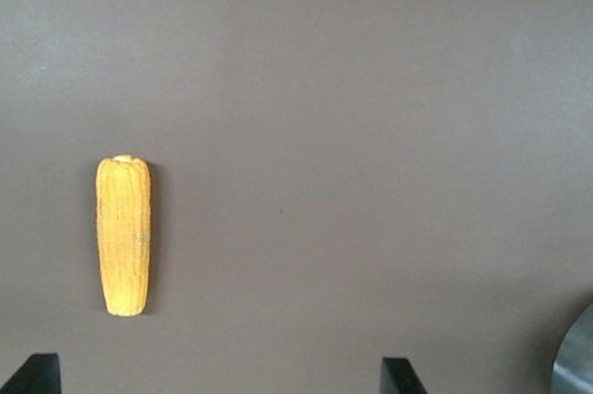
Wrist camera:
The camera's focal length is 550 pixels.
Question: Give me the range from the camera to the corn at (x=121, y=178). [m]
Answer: 0.510 m

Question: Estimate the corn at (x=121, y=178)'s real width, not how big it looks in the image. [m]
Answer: 0.049 m

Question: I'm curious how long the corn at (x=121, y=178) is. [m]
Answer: 0.155 m

